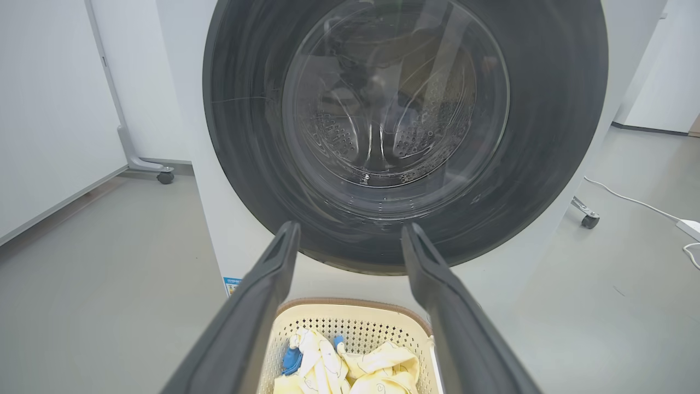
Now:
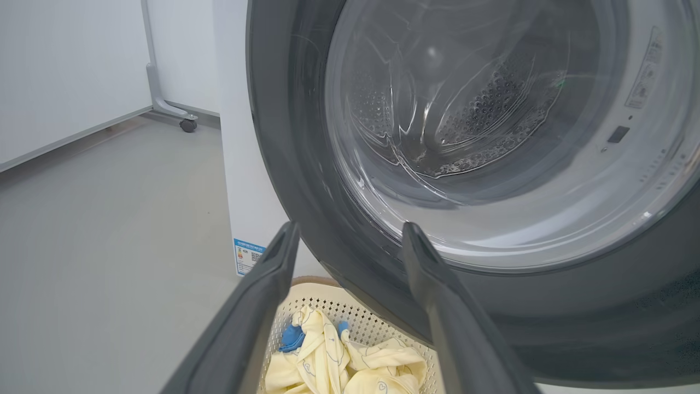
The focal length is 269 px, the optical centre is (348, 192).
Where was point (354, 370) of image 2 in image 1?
[354, 378]
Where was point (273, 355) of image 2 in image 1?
[276, 379]
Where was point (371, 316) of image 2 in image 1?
[362, 325]
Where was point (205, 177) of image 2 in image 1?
[189, 225]
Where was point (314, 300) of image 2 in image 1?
[307, 320]
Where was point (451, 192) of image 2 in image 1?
[407, 200]
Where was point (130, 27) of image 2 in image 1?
[97, 95]
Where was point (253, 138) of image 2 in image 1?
[226, 184]
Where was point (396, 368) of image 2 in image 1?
[391, 368]
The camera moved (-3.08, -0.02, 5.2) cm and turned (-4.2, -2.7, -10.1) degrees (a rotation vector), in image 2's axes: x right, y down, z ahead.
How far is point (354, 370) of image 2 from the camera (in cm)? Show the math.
In image 1: (354, 378)
Lens distortion: small
Without the rotation = (354, 378) rotated by (4.2, 2.7, 10.1) degrees = (337, 350)
Parallax in y = 350 − 370 = -20 px
Pixels from centre = 350 − 192 = 158 px
Depth = (focal length × move down − pixels from centre × move ahead) ÷ parallax = (269 × (-0.02) − 158 × 5.2) ÷ (-20) = (-5.38 − 821.6) ÷ (-20) = -826.98 ÷ (-20) = 41.3 cm
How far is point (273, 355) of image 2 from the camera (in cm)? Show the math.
In image 1: (276, 379)
Lens distortion: small
Without the rotation = (276, 379) rotated by (4.2, 2.7, 10.1) degrees = (264, 336)
Parallax in y = 336 − 355 = -19 px
Pixels from centre = 336 − 192 = 144 px
Depth = (focal length × move down − pixels from centre × move ahead) ÷ parallax = (269 × (-0.02) − 144 × 5.2) ÷ (-19) = (-5.38 − 748.8) ÷ (-19) = -754.18 ÷ (-19) = 39.7 cm
